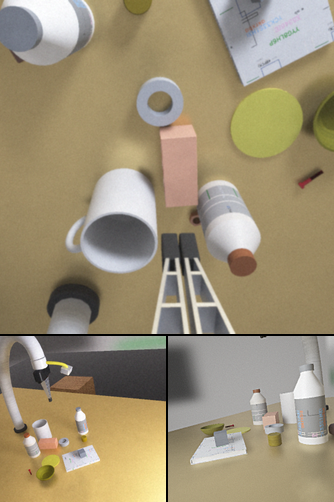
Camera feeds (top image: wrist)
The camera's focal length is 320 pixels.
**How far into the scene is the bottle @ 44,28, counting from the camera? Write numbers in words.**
Two hundred forty millimetres.

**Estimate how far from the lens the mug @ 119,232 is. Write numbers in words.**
Four hundred sixty-four millimetres.

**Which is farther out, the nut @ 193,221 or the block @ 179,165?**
The nut.

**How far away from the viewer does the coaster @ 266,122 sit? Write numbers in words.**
Four hundred thirty-six millimetres.

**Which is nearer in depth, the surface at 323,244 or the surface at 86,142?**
The surface at 86,142.

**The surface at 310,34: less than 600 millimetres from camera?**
Yes.

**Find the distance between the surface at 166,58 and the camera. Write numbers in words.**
Three hundred ninety-five millimetres.

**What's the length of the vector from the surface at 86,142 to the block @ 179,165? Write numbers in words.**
One hundred thirty-three millimetres.

